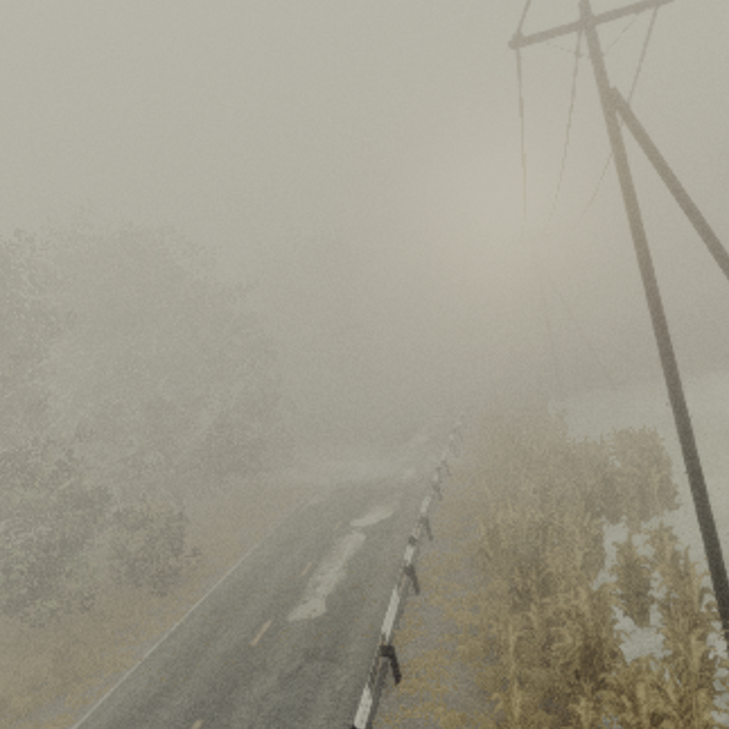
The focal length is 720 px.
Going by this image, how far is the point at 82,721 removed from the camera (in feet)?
57.9

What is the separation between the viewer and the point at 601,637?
522 inches

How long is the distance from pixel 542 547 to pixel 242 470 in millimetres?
24145

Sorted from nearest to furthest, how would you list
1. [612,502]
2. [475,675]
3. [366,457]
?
[475,675] < [612,502] < [366,457]

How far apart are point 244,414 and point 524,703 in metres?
30.5

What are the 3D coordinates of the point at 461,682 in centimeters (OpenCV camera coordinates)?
(199, 645, 1501)

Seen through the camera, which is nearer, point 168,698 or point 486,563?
point 168,698

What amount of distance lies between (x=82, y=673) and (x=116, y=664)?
918 mm

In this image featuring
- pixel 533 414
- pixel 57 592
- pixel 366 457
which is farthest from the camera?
pixel 366 457

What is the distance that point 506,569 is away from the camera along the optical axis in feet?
65.6

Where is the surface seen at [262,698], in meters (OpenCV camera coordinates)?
(-2.17, 7.17, 16.04)

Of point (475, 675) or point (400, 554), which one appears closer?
point (475, 675)

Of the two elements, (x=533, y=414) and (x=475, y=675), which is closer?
(x=475, y=675)

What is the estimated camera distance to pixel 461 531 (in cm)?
2496

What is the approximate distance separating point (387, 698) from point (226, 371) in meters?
26.3

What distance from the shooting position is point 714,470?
88.5 ft

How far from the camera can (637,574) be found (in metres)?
15.6

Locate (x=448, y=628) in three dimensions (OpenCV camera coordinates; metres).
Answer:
(2.04, 6.37, 17.82)

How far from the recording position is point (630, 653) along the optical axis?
15.0 m

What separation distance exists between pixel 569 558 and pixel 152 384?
28792 mm
